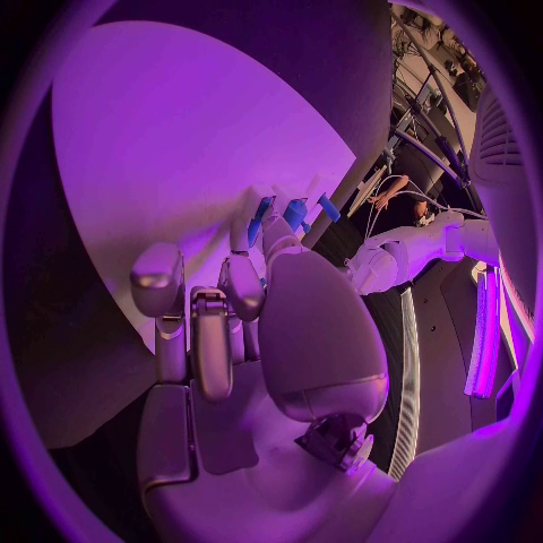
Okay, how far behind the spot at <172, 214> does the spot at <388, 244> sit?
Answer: About 9.5 inches further away.
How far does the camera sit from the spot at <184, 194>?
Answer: 3.0 inches from the camera.
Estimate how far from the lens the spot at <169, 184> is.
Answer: Looks like 2.5 inches.
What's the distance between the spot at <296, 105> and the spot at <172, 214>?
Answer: ~4.0 inches
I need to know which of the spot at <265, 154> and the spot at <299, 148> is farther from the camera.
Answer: The spot at <299, 148> is the more distant one.
